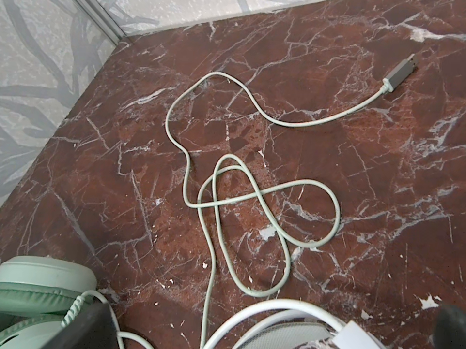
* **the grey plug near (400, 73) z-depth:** 0.376 meters.
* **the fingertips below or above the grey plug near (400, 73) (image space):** Below.
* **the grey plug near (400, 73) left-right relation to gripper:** Right.
